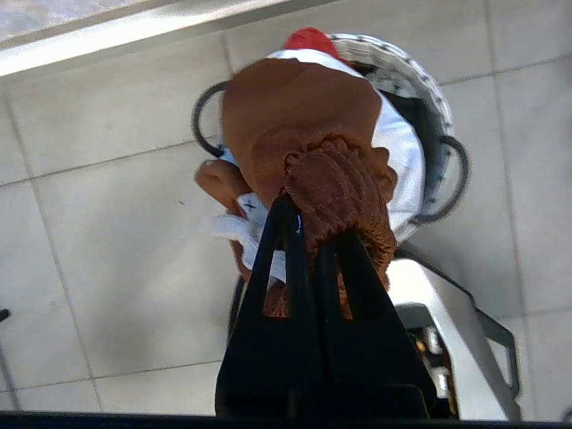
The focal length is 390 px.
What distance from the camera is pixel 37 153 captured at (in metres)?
1.044

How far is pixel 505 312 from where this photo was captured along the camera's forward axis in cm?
103.6

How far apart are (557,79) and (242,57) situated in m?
0.741

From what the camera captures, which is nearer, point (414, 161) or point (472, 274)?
point (414, 161)

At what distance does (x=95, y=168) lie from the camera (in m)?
1.044

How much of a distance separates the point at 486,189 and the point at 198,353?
90.1cm

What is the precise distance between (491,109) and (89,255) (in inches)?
44.46

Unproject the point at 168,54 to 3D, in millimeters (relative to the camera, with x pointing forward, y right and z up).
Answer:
(972, -301, 407)

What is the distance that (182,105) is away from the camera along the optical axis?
3.267 ft

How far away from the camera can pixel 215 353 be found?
3.664 ft

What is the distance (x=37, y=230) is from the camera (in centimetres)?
108.8

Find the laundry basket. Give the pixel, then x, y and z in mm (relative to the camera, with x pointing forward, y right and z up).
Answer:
(425,89), at (621, 217, 198)

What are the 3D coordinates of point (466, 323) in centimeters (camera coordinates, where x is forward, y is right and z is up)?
(77.5, 35.4, -21.5)

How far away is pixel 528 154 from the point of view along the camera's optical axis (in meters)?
0.954

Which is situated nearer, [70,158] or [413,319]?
[413,319]

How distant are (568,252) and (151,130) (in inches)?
43.87

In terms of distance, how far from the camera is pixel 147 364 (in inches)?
45.01

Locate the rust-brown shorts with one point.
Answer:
[306, 131]
